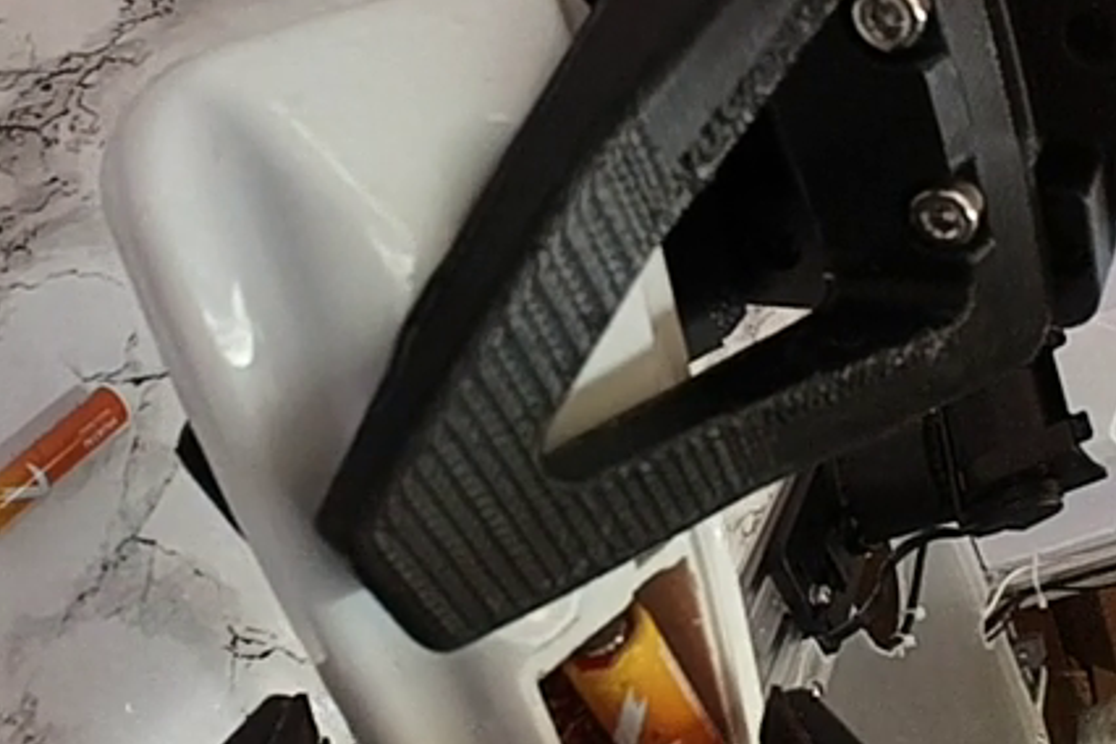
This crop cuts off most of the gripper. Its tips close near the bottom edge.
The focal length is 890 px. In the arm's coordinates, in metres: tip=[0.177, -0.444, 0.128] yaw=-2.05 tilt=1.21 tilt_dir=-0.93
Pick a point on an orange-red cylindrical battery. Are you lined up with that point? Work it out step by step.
Orange-red cylindrical battery: at (98, 420)
Going straight down, the gripper lands at: (539, 739)
Offset right in the image ≈ -0.022 m
Offset up in the image ≈ 0.065 m
Image right, in the arm's axes = (cos(yaw), sin(yaw)) = (cos(-2.05), sin(-2.05)) = (-0.461, -0.887)
Image up, in the arm's axes = (-sin(yaw), cos(yaw)) = (0.887, -0.461)
Move = offset right * image right + offset up * image up = -0.022 * (-0.461, -0.887) + 0.065 * (0.887, -0.461) = (0.068, -0.010) m
New position = tip + move = (0.177, -0.444) + (0.068, -0.010) = (0.245, -0.454) m
Distance to move = sqrt(0.068^2 + (-0.010)^2) = 0.069 m
Lined up (within 0.02 m)? 0.069 >= 0.02, so no
